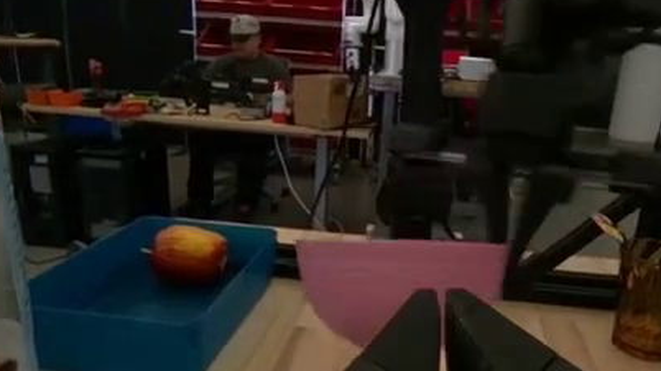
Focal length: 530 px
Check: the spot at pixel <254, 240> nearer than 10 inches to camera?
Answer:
No.
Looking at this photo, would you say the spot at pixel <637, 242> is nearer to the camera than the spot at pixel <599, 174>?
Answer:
No.
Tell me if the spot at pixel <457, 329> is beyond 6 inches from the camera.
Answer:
No.
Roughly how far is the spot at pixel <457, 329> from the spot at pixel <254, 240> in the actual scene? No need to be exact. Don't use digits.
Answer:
Twenty-five inches.
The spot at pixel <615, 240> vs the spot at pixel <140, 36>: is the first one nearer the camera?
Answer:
Yes.
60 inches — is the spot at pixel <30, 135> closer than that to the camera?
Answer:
No.
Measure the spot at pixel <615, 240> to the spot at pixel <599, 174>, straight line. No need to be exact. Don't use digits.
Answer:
Twelve inches.
